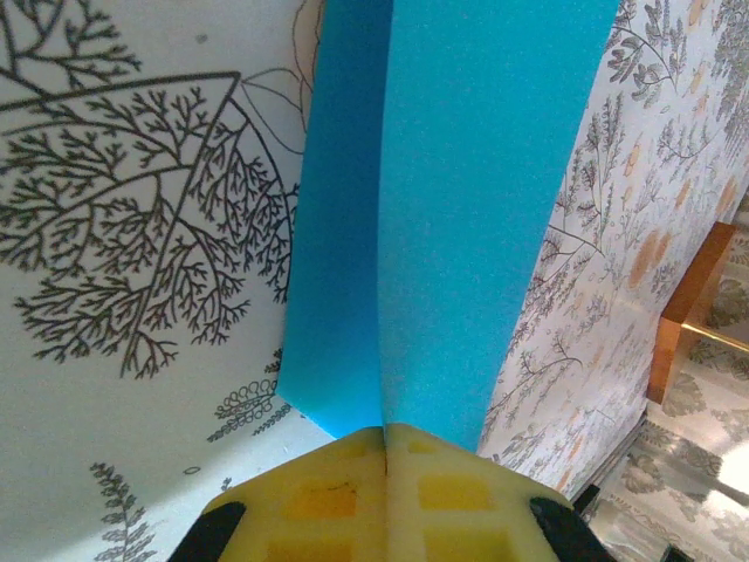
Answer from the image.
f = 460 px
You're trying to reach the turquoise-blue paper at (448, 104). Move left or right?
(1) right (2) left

1

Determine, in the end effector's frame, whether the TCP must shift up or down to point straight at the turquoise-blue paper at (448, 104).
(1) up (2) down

1

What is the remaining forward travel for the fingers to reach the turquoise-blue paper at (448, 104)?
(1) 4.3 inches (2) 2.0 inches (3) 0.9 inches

3

